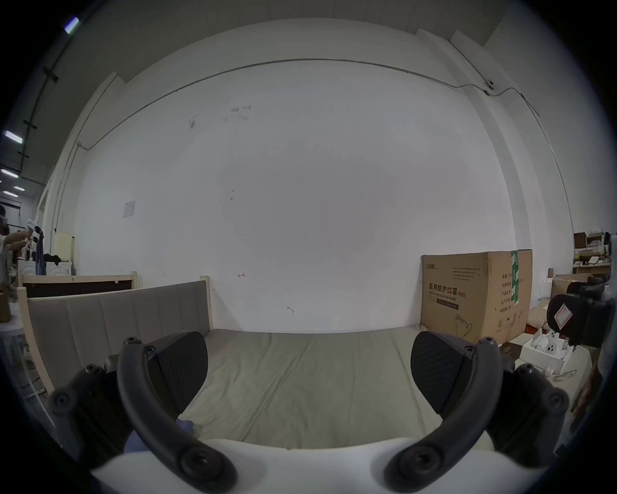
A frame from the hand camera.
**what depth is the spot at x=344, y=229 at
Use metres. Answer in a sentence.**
The spot at x=344, y=229 lies at roughly 1.19 m from the camera.

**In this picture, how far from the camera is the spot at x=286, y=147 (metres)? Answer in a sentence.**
In camera coordinates, the spot at x=286, y=147 has a depth of 1.24 m.

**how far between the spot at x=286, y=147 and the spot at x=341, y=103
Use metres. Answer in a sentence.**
Measured in 3D, the distance from the spot at x=286, y=147 to the spot at x=341, y=103 is 0.67 m.

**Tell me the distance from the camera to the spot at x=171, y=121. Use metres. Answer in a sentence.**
The camera is separated from the spot at x=171, y=121 by 1.32 m.

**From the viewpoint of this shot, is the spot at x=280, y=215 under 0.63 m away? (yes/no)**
No

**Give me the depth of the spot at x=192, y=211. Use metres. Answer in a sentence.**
The camera sees the spot at x=192, y=211 at a depth of 1.23 m.

